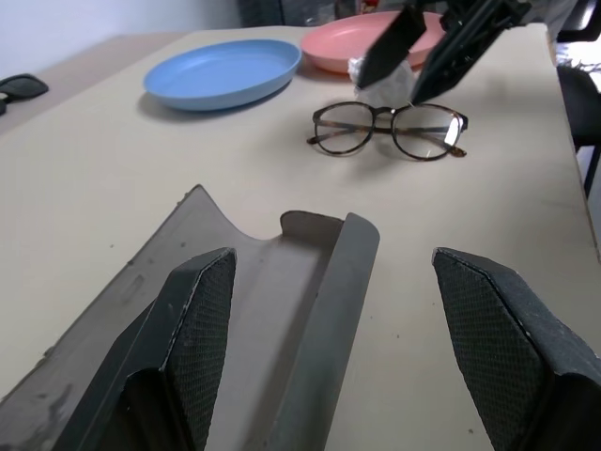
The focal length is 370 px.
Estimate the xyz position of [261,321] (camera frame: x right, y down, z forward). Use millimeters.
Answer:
(-20, 48, 188)

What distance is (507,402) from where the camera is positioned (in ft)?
0.220

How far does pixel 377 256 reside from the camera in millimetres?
222

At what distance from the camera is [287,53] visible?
0.454m

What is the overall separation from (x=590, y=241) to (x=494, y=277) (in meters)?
0.182

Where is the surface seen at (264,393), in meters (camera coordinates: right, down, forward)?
(-0.016, 0.072, 0.158)

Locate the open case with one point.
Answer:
(234,310)

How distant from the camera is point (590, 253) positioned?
0.202m

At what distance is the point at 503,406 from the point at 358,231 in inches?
4.85

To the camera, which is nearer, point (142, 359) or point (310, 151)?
point (142, 359)

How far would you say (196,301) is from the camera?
0.073 metres

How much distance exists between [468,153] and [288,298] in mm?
190

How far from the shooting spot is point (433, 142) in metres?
0.297

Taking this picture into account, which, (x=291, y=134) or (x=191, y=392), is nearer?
(x=191, y=392)

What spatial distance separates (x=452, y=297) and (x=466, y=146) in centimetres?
23.6

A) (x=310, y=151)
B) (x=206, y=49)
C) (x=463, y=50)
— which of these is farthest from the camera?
(x=206, y=49)

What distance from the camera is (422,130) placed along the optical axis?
12.18 inches

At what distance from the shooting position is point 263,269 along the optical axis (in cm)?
21.4
